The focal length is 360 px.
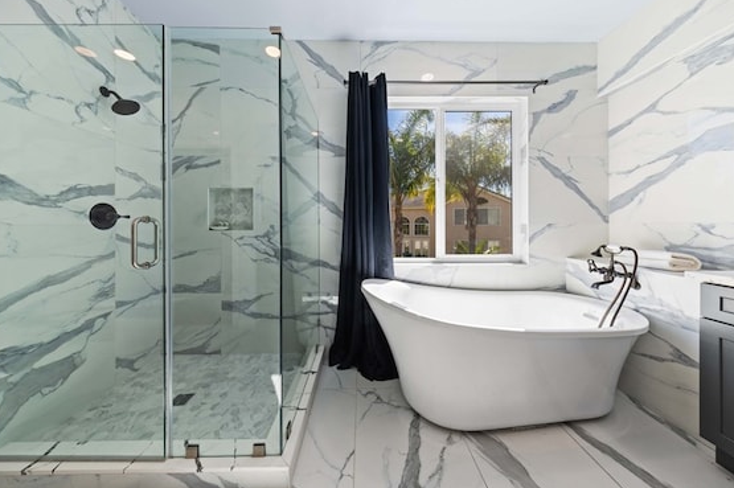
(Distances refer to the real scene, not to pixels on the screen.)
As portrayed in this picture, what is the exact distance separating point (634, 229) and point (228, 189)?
258 centimetres

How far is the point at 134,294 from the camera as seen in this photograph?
1.62m

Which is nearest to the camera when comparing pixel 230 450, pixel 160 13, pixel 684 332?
pixel 230 450

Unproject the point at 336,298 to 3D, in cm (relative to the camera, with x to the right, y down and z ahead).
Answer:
(-22, 39, 266)

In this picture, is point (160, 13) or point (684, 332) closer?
point (684, 332)

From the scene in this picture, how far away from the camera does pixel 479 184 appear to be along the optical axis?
281cm

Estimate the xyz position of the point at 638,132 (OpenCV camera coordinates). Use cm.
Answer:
(181, -75, 239)

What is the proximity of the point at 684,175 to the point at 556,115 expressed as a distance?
0.91 meters

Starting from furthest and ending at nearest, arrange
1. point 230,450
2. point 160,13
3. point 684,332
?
point 160,13
point 684,332
point 230,450

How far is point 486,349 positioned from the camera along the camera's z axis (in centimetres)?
166

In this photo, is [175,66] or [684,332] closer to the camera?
[175,66]

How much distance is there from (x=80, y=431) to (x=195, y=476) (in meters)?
0.60

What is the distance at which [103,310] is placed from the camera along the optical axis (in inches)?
67.9

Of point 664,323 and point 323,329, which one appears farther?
point 323,329

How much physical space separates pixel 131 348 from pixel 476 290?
2089mm

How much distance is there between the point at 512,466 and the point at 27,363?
2.11 m

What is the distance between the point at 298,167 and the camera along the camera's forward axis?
2006 mm

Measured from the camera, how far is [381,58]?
2.60 meters

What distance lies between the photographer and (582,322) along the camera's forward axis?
2174mm

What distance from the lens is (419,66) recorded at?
2.61 metres

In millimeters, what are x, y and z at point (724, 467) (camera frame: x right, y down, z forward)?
(1467, 915, 1515)

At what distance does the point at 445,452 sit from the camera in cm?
163

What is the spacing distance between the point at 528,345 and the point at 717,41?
6.20 ft
